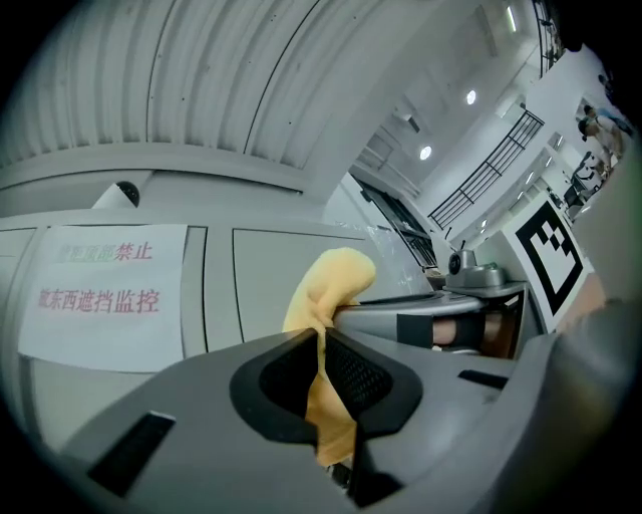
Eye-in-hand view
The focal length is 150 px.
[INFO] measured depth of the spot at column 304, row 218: 105.3 cm
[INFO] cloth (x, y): column 331, row 292
